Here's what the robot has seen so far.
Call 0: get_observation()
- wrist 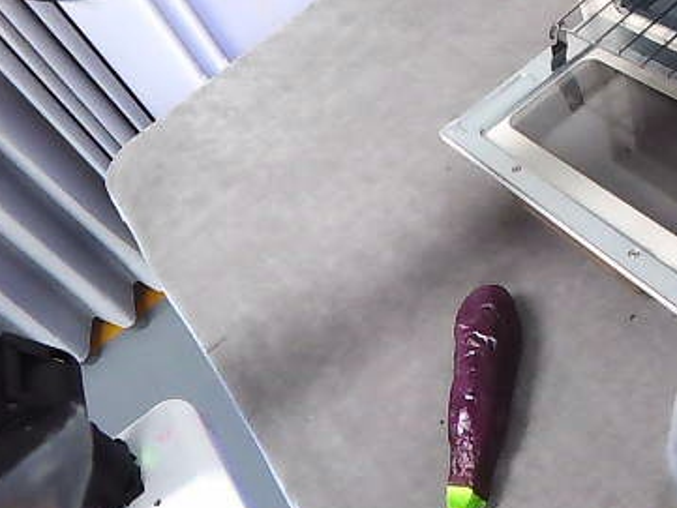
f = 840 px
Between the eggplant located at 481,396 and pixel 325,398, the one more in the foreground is the eggplant located at 481,396.
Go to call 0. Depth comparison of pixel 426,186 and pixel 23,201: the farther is pixel 23,201.
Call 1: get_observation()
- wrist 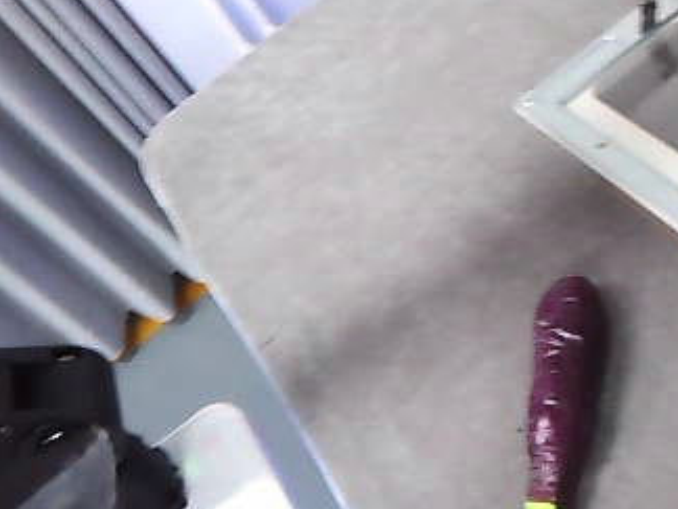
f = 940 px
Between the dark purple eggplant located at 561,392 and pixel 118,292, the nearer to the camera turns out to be the dark purple eggplant located at 561,392.
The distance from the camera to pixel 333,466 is 601 mm.
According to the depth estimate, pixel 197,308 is 1922 mm from the camera.
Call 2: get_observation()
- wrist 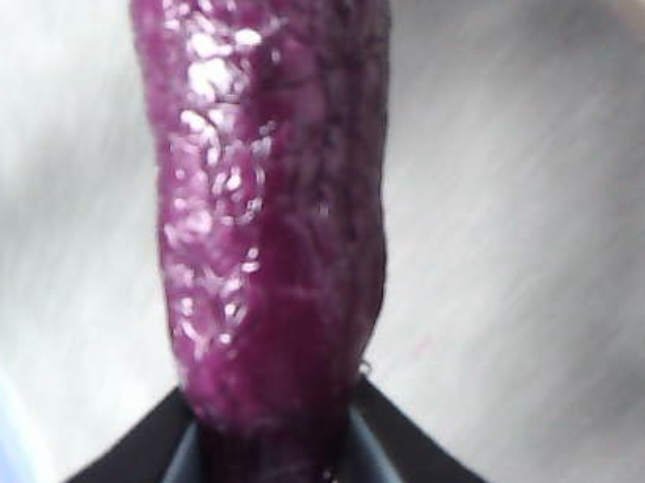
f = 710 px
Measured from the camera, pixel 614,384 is 227 mm away.
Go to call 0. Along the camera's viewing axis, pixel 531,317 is 577 mm out.
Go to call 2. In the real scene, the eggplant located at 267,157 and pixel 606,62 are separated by 194 mm, point to point.
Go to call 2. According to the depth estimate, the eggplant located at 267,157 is 86 mm from the camera.
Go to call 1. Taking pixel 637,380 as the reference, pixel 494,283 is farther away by 92 mm.
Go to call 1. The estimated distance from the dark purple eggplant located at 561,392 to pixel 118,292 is 1453 mm.
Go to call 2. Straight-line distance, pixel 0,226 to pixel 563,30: 234 mm.
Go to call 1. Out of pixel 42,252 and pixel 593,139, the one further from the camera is pixel 42,252.
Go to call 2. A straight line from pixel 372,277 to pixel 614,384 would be 157 mm long.
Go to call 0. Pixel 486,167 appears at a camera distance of 622 mm.
